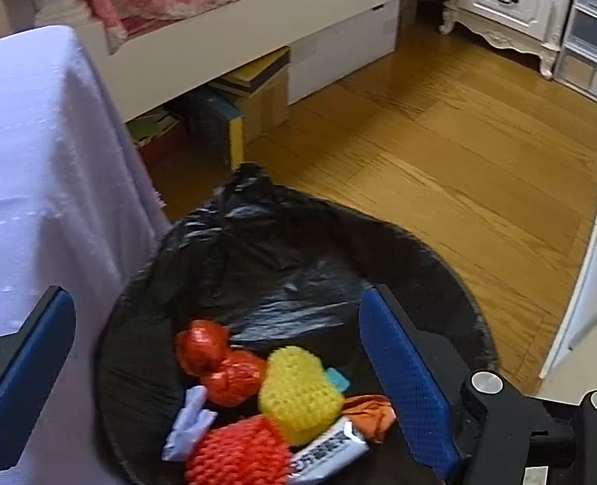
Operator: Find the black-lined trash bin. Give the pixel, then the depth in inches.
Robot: (450, 290), 12.9 inches
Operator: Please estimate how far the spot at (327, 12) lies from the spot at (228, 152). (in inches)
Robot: 19.1
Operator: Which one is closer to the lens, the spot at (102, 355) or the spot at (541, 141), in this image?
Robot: spot at (102, 355)
